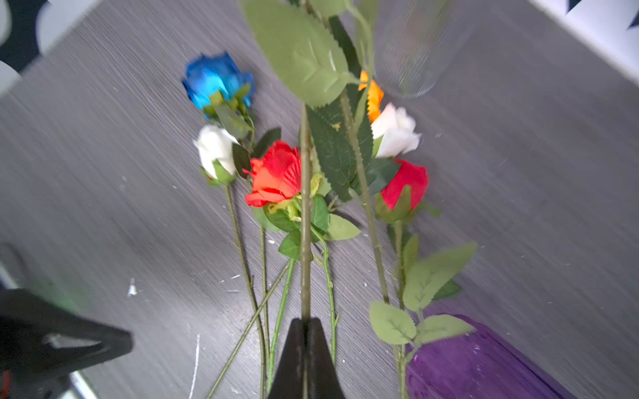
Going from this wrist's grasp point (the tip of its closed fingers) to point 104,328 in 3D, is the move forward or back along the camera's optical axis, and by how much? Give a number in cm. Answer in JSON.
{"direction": "forward", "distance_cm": 6.0}

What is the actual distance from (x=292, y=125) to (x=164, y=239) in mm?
209

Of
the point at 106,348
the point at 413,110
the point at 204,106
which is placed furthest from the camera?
the point at 413,110

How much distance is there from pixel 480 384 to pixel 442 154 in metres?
0.247

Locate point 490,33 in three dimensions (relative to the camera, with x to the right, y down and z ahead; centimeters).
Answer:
(24.2, -20.7, 29.3)

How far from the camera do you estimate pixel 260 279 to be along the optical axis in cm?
27.0

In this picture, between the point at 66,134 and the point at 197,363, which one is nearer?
the point at 197,363

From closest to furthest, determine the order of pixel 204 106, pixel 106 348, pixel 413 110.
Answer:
pixel 106 348 → pixel 204 106 → pixel 413 110

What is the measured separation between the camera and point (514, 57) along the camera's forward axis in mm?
289

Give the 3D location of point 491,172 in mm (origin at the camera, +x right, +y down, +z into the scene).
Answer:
(227, -34, 273)

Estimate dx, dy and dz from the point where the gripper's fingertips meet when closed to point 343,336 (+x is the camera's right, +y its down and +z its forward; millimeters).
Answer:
(45, 96, 164)

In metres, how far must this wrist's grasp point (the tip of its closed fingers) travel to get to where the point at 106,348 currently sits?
0.159

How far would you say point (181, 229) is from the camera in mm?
281

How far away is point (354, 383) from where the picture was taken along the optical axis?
0.827 ft

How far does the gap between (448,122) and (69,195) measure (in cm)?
49.7

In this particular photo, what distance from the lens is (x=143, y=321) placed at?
0.271 m

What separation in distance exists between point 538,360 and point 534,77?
0.317 metres

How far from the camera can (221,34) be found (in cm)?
30.8

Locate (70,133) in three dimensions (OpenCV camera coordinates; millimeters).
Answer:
(-318, -87, 302)

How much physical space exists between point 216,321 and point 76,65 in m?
0.383

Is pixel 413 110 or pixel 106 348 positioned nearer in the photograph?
pixel 106 348

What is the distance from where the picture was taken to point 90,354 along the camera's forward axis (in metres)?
0.157

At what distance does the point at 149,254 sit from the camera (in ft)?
0.917

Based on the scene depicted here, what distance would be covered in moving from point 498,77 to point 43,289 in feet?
2.063

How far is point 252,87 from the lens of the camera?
0.284 metres

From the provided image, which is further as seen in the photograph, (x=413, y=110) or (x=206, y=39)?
(x=206, y=39)

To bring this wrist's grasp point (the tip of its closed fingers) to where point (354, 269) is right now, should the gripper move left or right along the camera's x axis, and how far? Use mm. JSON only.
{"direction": "right", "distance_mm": 59}
